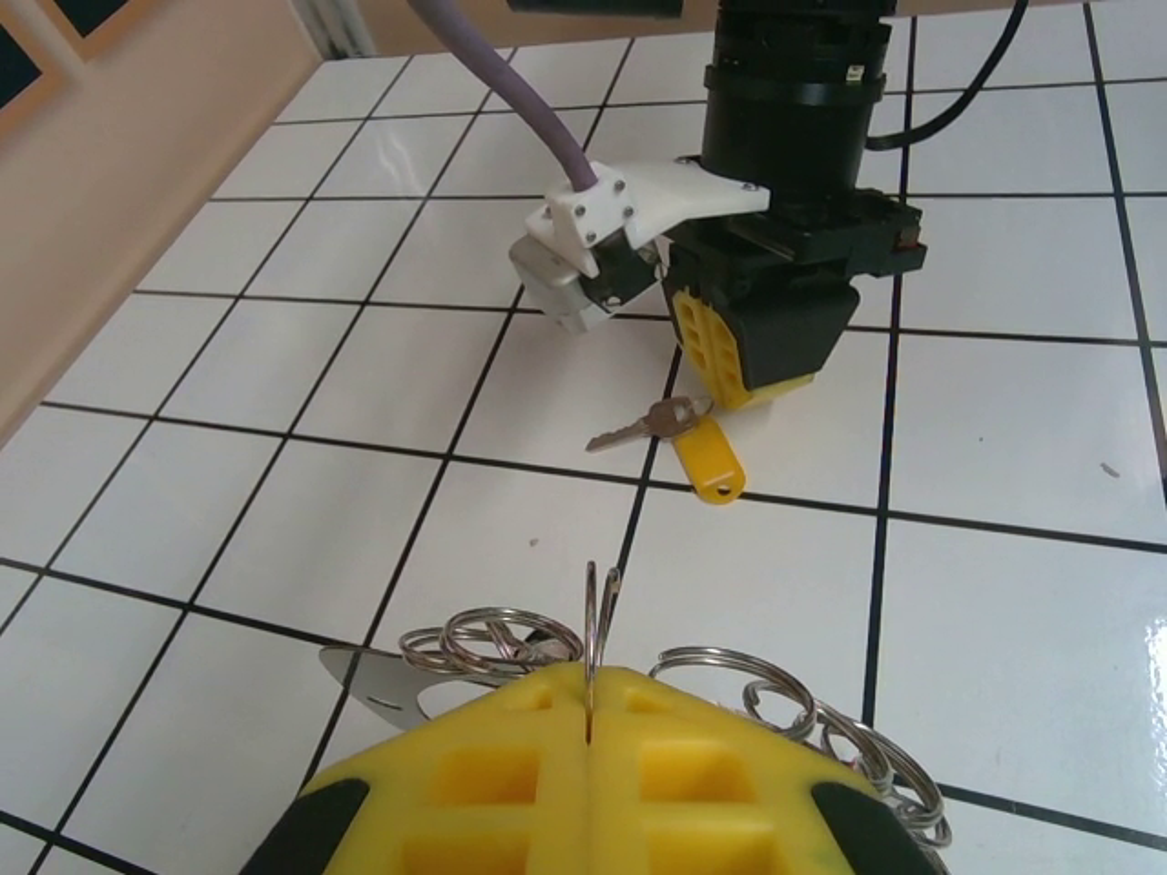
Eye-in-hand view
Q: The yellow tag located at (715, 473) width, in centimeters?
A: Approx. 2.3 cm
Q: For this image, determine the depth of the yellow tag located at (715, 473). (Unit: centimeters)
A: Approx. 31.3 cm
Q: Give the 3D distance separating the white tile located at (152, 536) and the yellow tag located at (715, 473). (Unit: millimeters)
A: Approx. 288 mm
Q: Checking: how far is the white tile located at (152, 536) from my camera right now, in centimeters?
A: Approx. 37.0 cm
